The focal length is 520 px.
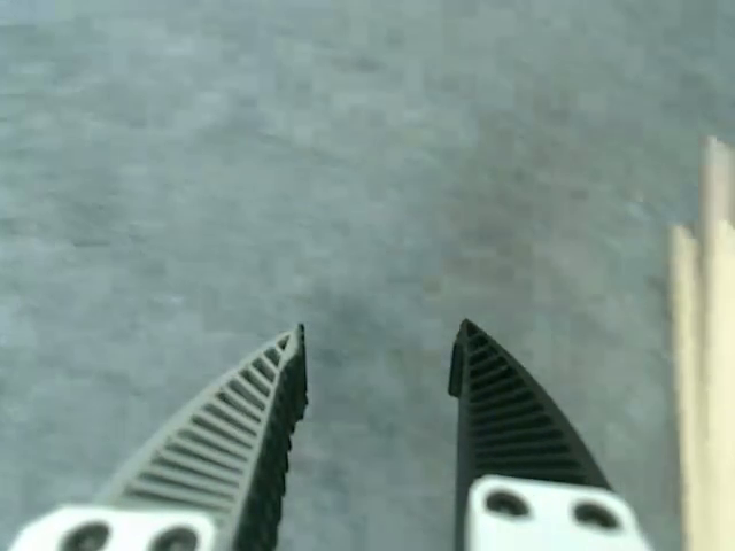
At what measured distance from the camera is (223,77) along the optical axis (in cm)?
14.2

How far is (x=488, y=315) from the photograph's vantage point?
155 mm

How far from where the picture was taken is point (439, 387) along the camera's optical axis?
15.2 cm

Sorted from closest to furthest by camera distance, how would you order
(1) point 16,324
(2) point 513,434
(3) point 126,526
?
(3) point 126,526
(2) point 513,434
(1) point 16,324

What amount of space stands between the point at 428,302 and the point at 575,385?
0.174 feet

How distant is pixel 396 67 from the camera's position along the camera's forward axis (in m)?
0.151

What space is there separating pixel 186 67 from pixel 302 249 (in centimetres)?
5.8

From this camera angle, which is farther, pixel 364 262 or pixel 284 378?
pixel 364 262

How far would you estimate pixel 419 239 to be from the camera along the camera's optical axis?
0.151 meters

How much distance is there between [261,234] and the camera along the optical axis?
5.63 inches

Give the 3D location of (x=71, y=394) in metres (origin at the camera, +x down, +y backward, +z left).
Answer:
(0.030, -0.134, 0.076)

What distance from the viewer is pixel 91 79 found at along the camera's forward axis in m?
0.136

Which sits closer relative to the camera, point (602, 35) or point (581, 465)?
point (581, 465)

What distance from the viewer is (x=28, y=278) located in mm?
133

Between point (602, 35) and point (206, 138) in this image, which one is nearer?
point (206, 138)

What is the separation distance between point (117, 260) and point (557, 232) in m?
0.126

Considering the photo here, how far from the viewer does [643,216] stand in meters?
0.165

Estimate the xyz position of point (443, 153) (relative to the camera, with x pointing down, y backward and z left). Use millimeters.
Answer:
(-37, -153, -23)

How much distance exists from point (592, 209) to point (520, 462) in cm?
10.2

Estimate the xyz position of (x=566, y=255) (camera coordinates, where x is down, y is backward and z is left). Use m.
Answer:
(-0.007, -0.159, -0.061)

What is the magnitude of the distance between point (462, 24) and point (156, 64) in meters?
0.088

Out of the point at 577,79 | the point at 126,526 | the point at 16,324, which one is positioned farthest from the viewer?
the point at 577,79

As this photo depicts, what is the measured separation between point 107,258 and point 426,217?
0.287ft
